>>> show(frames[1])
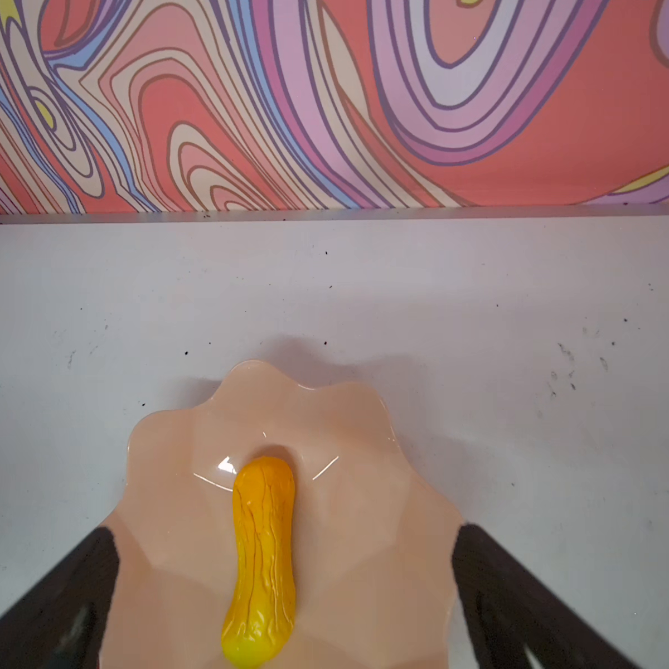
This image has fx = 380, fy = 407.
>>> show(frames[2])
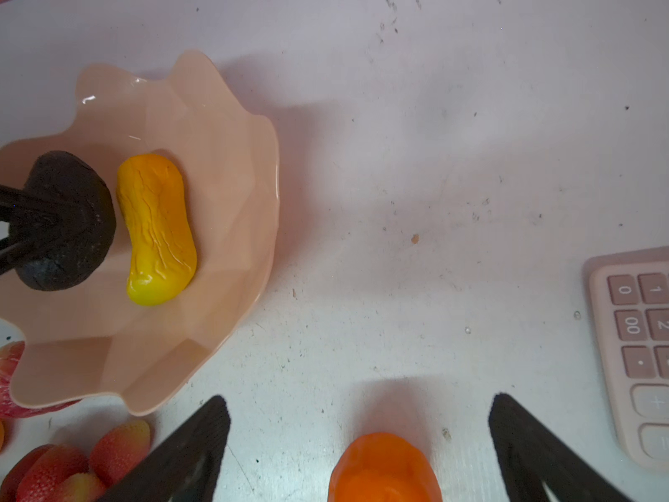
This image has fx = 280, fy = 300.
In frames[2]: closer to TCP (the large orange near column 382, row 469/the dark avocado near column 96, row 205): the large orange
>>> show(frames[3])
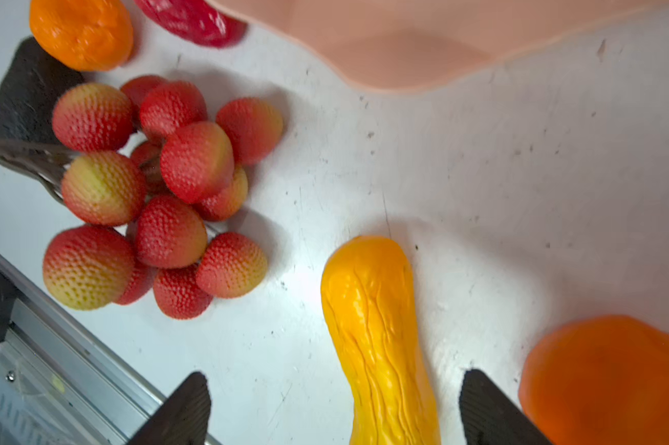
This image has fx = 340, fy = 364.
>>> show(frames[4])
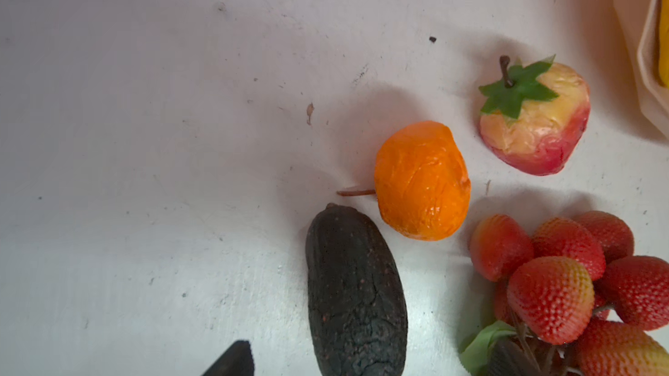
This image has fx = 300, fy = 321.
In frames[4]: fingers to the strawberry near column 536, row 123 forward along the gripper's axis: 89 millimetres
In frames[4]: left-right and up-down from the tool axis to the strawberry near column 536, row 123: right 88 millimetres, up 46 millimetres
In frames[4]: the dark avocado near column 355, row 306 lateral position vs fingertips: left 4 millimetres
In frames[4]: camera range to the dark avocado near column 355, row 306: 137 millimetres
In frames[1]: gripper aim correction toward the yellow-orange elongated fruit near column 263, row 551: left 9 millimetres, down 144 millimetres
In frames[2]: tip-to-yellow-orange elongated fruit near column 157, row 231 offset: left 150 millimetres, up 2 millimetres, forward 140 millimetres
